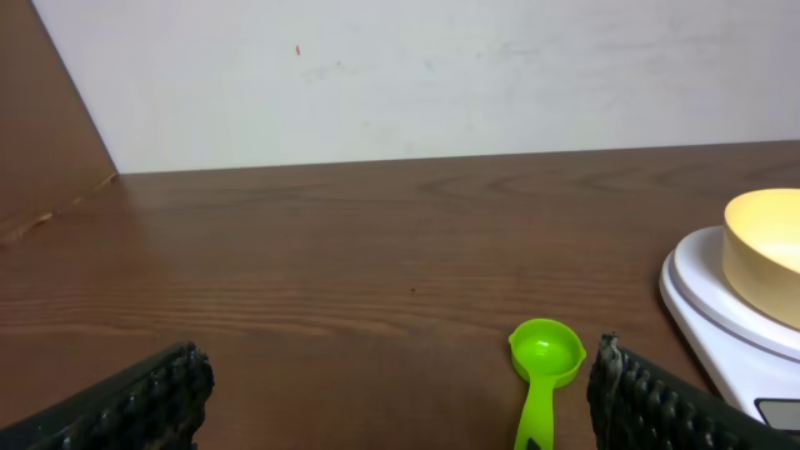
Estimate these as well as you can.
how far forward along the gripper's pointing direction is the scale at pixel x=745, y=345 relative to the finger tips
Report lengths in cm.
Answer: 12.6 cm
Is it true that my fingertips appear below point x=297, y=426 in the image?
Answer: nope
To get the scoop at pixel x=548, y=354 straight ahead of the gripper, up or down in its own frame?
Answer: down
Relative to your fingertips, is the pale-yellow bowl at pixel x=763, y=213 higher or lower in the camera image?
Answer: higher
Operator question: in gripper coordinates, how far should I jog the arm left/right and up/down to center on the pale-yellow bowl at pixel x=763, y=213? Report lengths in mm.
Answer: 265 mm right / 49 mm down
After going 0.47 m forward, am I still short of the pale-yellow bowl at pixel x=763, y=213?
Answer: nope
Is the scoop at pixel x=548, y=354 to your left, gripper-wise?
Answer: nope
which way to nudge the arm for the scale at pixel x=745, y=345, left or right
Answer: right
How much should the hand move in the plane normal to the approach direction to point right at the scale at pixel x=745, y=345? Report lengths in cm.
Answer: 21.9 cm right / 10.9 cm down
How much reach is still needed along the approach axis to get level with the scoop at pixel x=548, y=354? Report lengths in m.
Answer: 0.140 m
